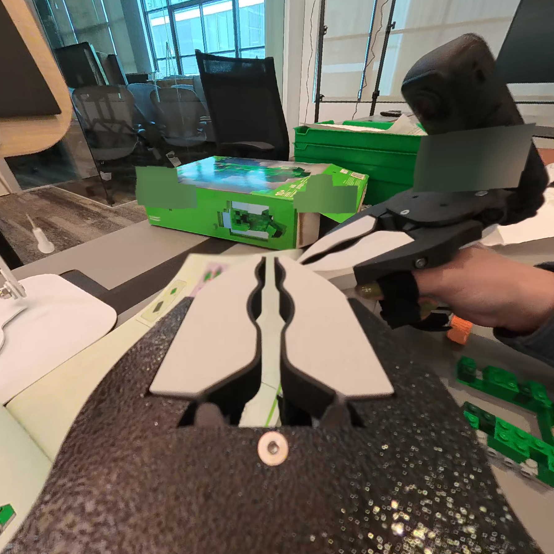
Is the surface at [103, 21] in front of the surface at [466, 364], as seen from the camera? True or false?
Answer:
false
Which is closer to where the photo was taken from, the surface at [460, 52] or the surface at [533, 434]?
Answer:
the surface at [460, 52]
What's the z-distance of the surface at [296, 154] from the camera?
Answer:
0.52 metres
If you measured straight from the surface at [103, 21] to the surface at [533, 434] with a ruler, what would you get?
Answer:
6.66 metres
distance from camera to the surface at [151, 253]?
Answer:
0.35 metres
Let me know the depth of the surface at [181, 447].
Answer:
0.05 metres
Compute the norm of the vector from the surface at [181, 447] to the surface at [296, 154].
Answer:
0.56 metres
